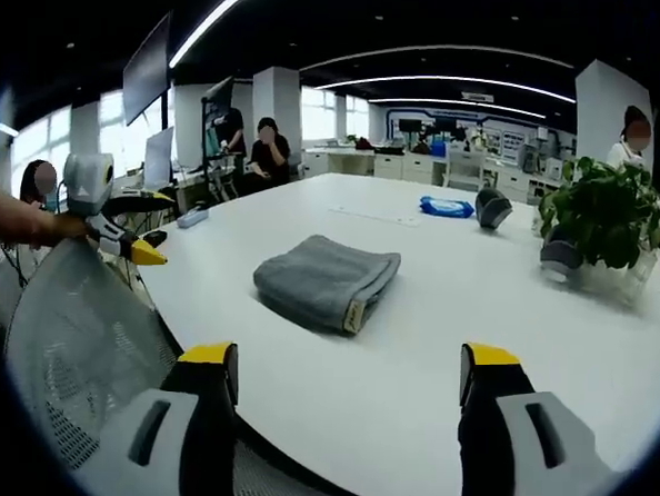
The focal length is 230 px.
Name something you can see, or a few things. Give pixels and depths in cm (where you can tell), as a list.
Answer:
- potted plant (602, 222)
- blue packet (447, 207): 66.8 cm

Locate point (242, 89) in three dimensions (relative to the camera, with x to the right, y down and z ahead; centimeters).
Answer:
(-199.1, -347.3, 407.1)

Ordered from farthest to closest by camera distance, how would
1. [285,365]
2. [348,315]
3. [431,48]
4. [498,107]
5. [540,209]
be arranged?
[498,107] → [431,48] → [540,209] → [348,315] → [285,365]

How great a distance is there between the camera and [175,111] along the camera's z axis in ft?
10.652

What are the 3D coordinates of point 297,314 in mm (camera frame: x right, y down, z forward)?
(-47, 93, 320)

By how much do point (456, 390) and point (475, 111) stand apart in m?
7.169

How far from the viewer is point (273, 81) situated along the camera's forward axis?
3.606m

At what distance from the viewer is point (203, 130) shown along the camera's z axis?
5.417ft

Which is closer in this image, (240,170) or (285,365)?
(285,365)

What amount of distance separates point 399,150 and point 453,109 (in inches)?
165.63

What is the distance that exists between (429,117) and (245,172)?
557.3 cm

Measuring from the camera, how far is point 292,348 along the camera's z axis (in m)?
0.264

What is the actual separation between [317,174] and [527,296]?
137.80 inches

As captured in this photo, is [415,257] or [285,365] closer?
[285,365]

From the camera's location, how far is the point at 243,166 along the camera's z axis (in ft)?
7.593

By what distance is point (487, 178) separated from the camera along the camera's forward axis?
2.220m

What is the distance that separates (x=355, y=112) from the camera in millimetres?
5844

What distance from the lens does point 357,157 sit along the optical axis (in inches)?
131.60
